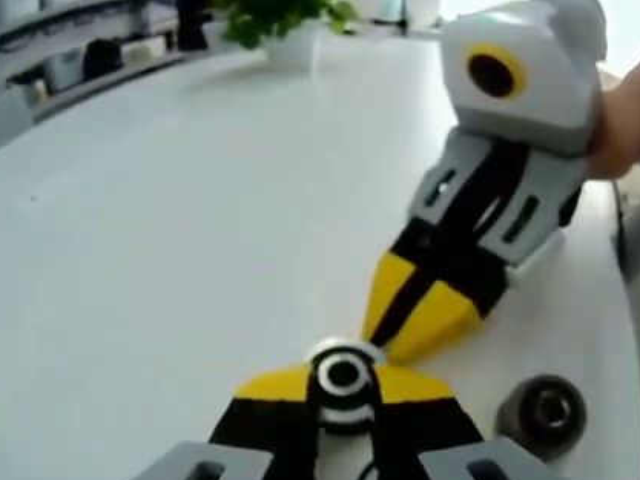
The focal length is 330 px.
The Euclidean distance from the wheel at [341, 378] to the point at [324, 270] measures 82 millimetres.
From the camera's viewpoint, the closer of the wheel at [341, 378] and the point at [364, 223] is the wheel at [341, 378].
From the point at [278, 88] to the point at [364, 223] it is 447 millimetres.
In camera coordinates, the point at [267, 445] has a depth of 67 millimetres.
